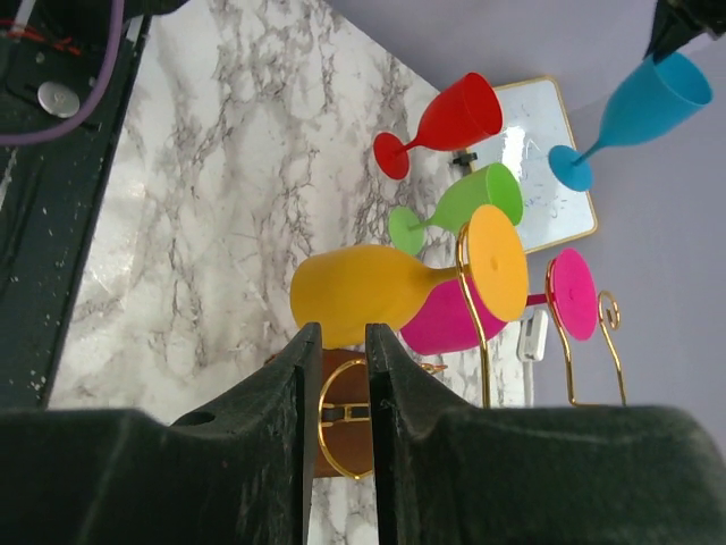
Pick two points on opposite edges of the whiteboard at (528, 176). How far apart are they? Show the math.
True span: about 29.5 cm
Edges: (503, 87), (549, 245)
Span in the image = sqrt((549 - 503)^2 + (245 - 87)^2) = 165 px
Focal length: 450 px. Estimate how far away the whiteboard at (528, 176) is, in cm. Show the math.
Depth = focal length * true span / span in the image = 450 * 29.5 / 165 = 80.5 cm
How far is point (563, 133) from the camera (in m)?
0.813
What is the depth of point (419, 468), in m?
0.048
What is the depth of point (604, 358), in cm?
75.1
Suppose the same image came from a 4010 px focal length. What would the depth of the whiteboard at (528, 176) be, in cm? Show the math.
Depth = focal length * true span / span in the image = 4010 * 29.5 / 165 = 716.9 cm
